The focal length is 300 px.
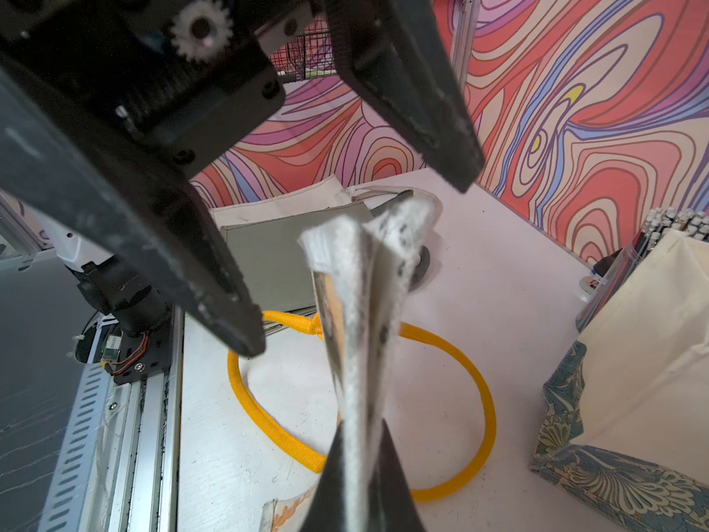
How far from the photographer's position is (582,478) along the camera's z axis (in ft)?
0.996

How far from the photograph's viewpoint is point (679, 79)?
39.9 centimetres

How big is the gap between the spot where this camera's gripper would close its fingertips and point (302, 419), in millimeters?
323

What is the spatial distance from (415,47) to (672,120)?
585mm

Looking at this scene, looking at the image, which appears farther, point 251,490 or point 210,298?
point 251,490

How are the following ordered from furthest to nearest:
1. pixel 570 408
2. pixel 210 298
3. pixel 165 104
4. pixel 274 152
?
pixel 274 152, pixel 570 408, pixel 165 104, pixel 210 298

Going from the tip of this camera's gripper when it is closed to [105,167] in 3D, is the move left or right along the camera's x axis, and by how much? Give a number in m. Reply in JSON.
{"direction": "left", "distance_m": 0.056}

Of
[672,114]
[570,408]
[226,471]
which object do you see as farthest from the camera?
[672,114]

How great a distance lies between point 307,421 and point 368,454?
352 millimetres

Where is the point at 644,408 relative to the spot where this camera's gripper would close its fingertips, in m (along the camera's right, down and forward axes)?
(0.200, 0.043, 0.106)

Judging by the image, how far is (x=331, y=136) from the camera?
752 mm

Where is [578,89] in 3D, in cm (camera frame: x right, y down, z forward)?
(40.5, -29.7, 52.2)

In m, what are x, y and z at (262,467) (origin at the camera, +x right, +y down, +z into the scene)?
(-0.105, 0.216, 0.348)

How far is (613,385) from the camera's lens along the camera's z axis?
0.786ft

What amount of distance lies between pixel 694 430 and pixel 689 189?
390mm

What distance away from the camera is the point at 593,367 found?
283mm

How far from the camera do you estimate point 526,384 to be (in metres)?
0.395

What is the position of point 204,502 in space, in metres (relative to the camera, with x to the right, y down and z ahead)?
(-0.161, 0.239, 0.328)

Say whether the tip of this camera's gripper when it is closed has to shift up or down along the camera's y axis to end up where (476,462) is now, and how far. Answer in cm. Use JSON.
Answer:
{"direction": "down", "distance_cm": 15.9}

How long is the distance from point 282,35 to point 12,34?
71 millimetres

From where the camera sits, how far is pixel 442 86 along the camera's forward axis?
0.072m

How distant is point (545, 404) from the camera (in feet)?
1.235

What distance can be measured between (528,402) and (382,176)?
656 mm

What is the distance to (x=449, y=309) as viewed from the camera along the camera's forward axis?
0.488 metres

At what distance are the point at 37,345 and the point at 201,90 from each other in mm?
606

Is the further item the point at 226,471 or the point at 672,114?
the point at 672,114

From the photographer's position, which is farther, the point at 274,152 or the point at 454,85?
the point at 274,152
